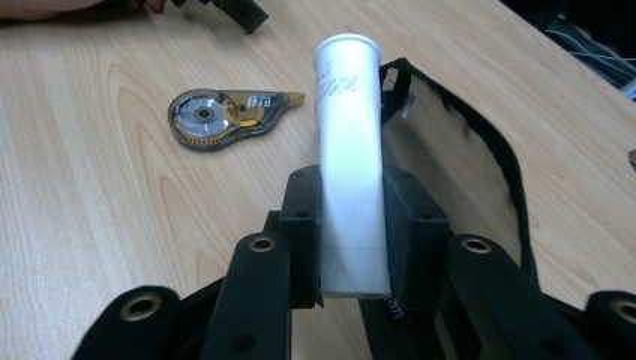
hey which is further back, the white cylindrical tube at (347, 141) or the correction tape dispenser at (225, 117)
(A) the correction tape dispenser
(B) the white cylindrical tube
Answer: (A)
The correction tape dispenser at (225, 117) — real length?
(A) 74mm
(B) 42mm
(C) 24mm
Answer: (A)
